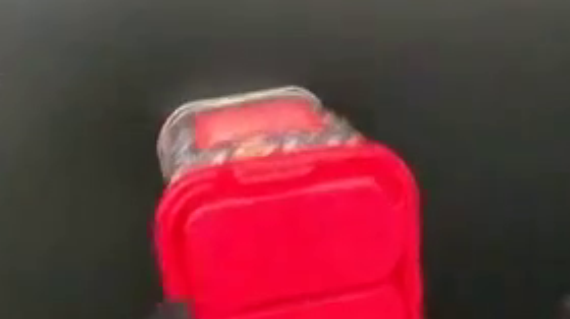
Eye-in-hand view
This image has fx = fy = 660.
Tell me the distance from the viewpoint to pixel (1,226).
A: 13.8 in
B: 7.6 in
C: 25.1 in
B: 7.6 in
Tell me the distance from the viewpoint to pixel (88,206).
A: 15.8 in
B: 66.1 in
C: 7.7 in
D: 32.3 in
C: 7.7 in
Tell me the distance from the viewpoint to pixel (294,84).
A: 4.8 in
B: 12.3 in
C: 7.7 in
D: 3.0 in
C: 7.7 in
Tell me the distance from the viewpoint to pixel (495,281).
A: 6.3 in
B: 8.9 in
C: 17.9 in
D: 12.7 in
B: 8.9 in
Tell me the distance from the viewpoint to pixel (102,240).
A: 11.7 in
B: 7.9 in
B: 7.9 in
